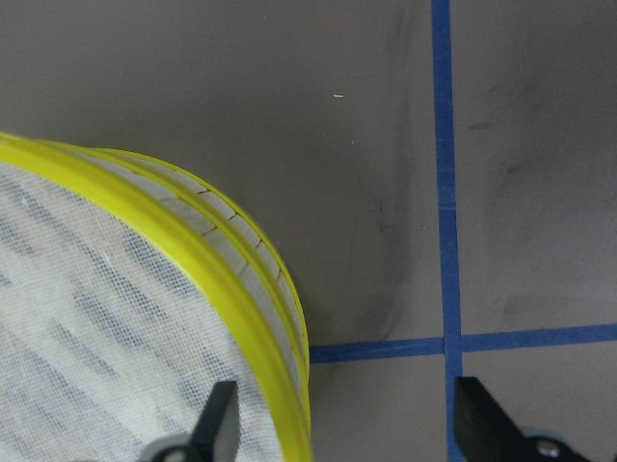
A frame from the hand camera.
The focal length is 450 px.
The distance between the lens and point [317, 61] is 23.6 centimeters.
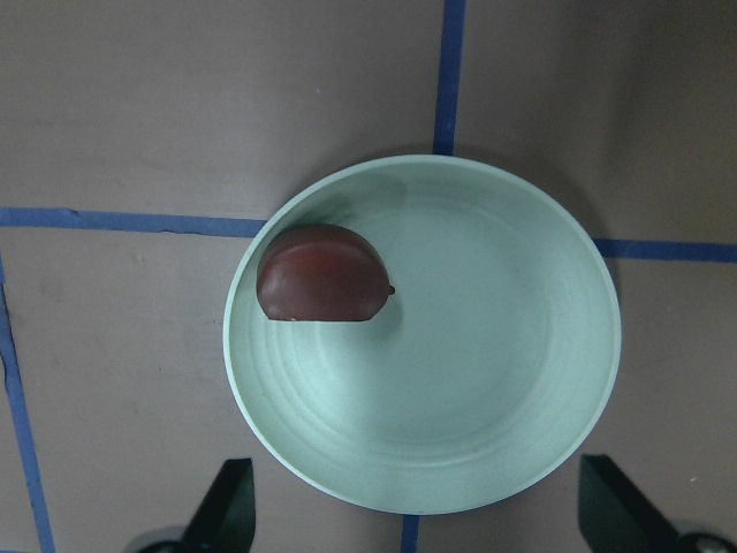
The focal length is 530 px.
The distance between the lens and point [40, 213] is 28.1 centimeters.
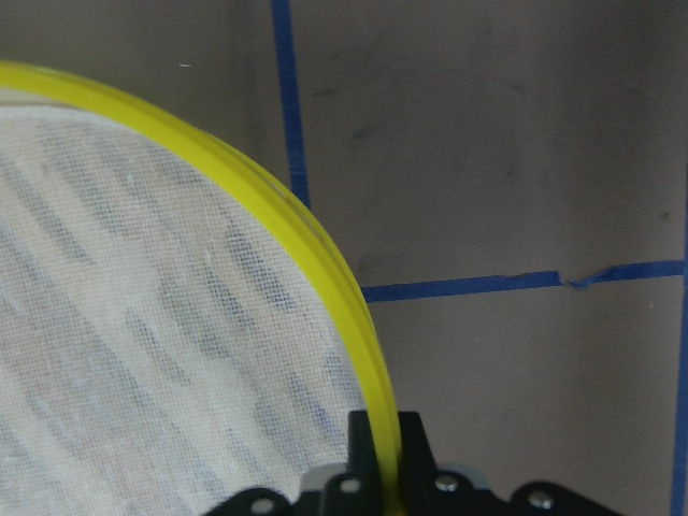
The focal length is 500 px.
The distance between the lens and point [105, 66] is 27.6 centimeters.
